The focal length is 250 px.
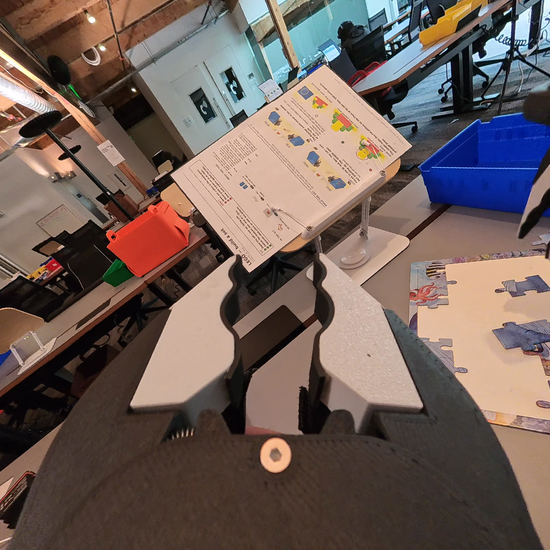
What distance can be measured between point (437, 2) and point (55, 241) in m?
6.66

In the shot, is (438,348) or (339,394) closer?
(339,394)

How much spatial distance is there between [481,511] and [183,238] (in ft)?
5.59

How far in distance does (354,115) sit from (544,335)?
0.52 m

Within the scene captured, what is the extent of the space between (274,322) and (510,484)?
1.846 ft

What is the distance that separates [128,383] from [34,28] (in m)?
6.08

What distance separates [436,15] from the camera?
8.917ft

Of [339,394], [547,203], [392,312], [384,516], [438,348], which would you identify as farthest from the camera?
[438,348]

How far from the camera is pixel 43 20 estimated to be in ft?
12.15

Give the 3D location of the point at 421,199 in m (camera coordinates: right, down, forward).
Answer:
(0.394, -0.199, 0.673)

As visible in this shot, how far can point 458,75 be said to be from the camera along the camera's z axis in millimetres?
2432

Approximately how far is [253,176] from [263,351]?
379 millimetres

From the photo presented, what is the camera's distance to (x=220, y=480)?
0.04m

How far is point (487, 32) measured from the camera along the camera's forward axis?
205.8 cm

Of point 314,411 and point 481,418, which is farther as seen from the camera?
point 314,411

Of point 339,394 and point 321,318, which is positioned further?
point 321,318

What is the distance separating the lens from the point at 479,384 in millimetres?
324

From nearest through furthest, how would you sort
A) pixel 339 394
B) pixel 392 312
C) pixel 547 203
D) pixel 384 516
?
pixel 384 516 < pixel 339 394 < pixel 392 312 < pixel 547 203

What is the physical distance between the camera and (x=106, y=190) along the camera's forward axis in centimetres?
274.0

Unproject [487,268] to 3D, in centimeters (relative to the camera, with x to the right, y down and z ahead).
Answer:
(37.7, -1.0, 43.9)

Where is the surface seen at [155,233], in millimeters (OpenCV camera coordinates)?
(-729, -248, 1530)

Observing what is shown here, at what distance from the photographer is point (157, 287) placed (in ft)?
6.41

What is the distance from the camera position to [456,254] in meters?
0.49
